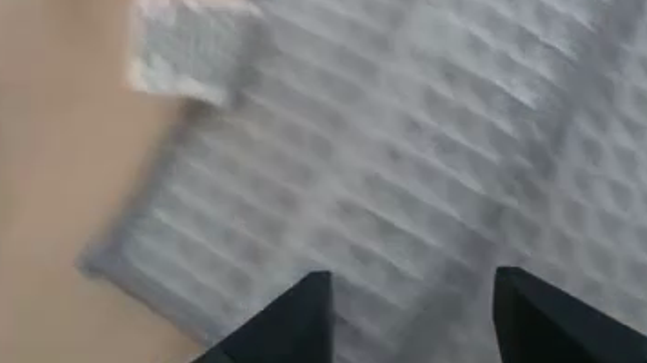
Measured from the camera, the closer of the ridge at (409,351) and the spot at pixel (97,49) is the ridge at (409,351).
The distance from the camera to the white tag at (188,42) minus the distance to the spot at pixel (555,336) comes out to 0.064 m.
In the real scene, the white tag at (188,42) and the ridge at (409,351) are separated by 0.086 m, point to point.
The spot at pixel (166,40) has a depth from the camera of 0.142 m.
